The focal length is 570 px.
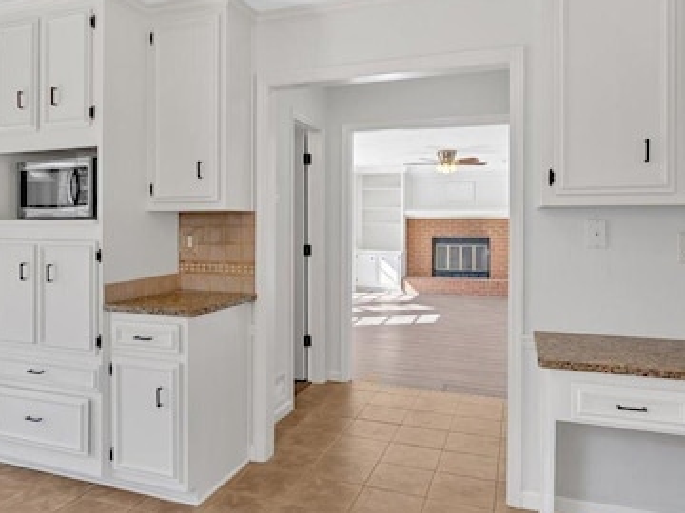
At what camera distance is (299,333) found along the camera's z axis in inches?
183

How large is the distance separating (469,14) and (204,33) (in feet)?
4.39

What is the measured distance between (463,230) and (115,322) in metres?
9.01

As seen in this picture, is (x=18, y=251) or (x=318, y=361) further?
(x=318, y=361)

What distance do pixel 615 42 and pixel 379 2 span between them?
3.71ft

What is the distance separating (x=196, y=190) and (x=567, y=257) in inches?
72.8

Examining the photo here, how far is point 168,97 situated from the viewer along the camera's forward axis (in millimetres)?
2978

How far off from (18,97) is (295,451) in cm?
250

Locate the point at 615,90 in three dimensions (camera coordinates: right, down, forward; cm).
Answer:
(109, -68, 236)

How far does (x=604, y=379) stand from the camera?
222 centimetres

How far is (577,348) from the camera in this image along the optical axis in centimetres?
241

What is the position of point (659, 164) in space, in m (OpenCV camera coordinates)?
(1.23, -0.37, 2.32)

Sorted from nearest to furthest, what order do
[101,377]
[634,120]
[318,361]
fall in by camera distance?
[634,120]
[101,377]
[318,361]

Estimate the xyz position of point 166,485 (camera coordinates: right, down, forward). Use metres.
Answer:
(-0.85, 1.09, 2.69)

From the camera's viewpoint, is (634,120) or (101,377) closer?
(634,120)

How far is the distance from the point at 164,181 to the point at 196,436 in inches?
52.5

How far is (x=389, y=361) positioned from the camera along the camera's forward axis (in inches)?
216

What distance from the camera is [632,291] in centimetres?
259

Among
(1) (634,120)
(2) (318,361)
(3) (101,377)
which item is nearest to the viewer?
(1) (634,120)

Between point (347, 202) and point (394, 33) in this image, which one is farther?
point (347, 202)

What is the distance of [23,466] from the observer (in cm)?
297

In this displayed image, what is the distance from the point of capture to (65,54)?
2.73 meters

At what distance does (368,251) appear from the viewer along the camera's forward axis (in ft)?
36.8
